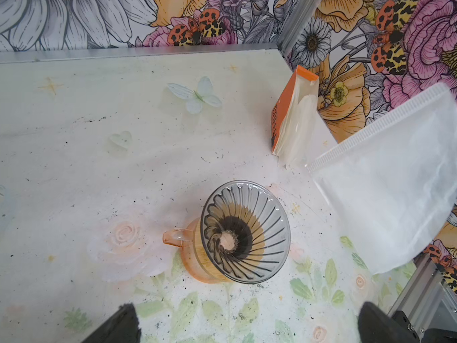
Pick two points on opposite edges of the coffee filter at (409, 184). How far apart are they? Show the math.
Actual size ≈ 9.5 cm
Edges: (371, 123), (439, 230)
Size in pixels = √((439 - 371)² + (230 - 123)²) = 127 px
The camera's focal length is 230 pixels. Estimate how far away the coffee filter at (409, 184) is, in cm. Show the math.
Distance from the camera = focal length · actual size / size in pixels = 230 · 9.5 / 127 = 17.2 cm
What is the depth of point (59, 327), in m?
0.275
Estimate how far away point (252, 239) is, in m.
0.310
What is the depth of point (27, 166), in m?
0.323
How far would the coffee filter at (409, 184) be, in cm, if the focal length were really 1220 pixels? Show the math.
Distance from the camera = focal length · actual size / size in pixels = 1220 · 9.5 / 127 = 91.3 cm
